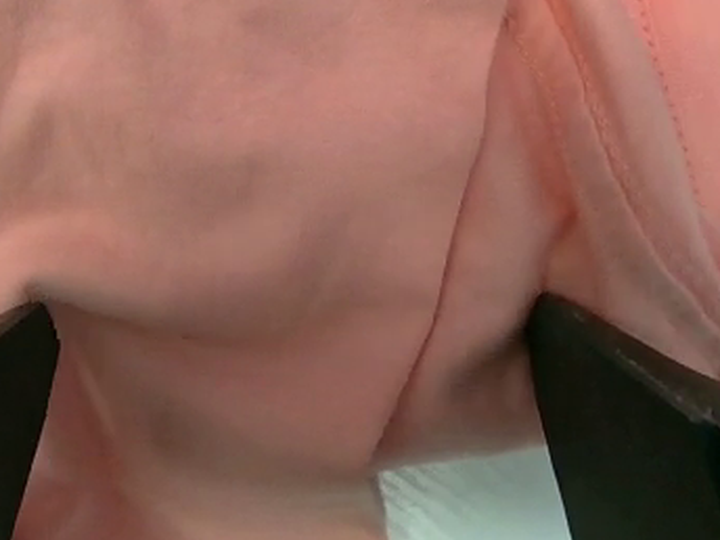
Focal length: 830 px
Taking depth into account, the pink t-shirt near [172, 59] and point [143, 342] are 47 mm apart.
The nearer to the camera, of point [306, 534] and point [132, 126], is point [132, 126].
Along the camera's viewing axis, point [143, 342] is 138 mm out.
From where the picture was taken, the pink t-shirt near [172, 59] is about 123 mm away.
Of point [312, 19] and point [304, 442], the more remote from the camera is point [304, 442].
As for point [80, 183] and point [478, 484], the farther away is point [478, 484].
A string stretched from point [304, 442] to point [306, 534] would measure 22 mm.
